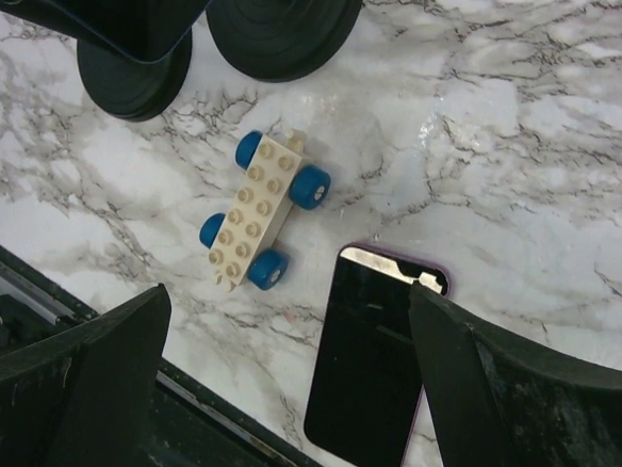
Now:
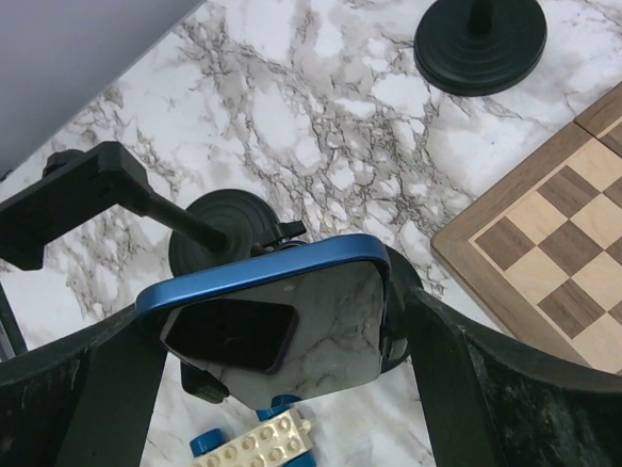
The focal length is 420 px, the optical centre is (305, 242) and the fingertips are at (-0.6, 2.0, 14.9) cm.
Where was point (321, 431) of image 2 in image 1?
[318, 146]
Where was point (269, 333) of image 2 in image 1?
out of view
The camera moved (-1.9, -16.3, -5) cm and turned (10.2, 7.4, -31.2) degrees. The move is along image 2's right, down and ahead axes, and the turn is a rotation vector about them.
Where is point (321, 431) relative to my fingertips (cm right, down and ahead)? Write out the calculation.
In image 1: (318, 146)
Lens distortion: small
With the camera's turn undone = (318, 146) rotated by (-10.2, -7.4, 31.2) degrees = (294, 225)
Disparity in y = 225 - 431 = -206 px
Pixels from centre = 225 - 242 = -17 px
Depth = (focal length * move down - pixels from centre * move ahead) / disparity = (420 * (-16.3) - (-17) * (-5)) / (-206) = (-6846 - 85) / (-206) = -6931 / (-206) = 33.6 cm
Right of the camera = (x - centre x) * depth / focal length = (321 - 305) * 33.6 / 420 = 1.3 cm
Down from the camera = (y - centre y) * depth / focal length = (431 - 242) * 33.6 / 420 = 15.1 cm
Offset = (right, down, depth) - fingertips = (1.3, 15.1, 33.6) - (-0.6, 2.0, 14.9) = (1.9, 13.1, 18.7) cm
Between the fingers? no
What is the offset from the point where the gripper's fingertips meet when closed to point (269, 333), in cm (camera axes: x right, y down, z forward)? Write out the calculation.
In image 1: out of view, so can't triangulate
Depth: about 13.4 cm
Right of the camera = (x - centre x) * depth / focal length = (269 - 305) * 13.4 / 420 = -1.1 cm
Down from the camera = (y - centre y) * depth / focal length = (333 - 242) * 13.4 / 420 = 2.9 cm
Offset = (right, down, depth) - fingertips = (-1.1, 2.9, 13.4) - (-0.6, 2.0, 14.9) = (-0.5, 0.9, -1.5) cm
Between the fingers? yes
